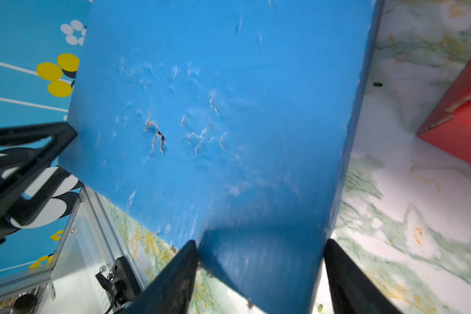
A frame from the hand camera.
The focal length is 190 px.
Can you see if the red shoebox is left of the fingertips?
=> No.
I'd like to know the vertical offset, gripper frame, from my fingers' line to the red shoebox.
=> Up: 2.3 inches.
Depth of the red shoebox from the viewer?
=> 3.3 inches.
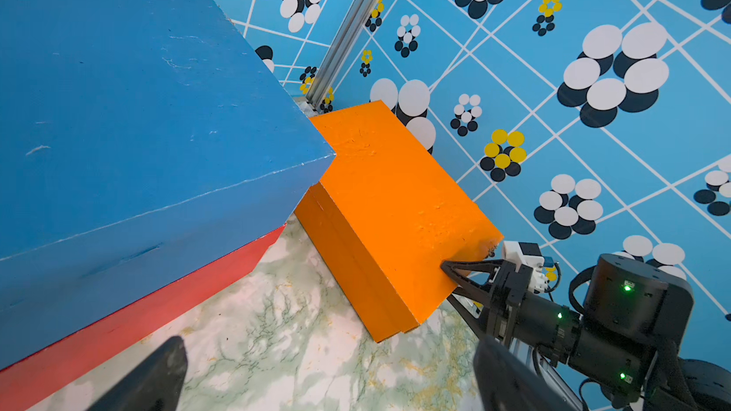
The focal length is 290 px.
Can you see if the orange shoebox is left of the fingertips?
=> No.
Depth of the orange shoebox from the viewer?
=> 17.7 inches.
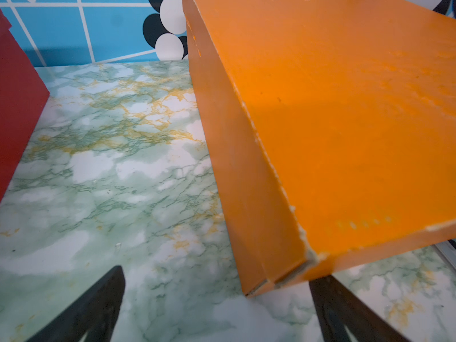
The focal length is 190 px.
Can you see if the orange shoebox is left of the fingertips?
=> No.
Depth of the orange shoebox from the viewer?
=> 3.8 inches.
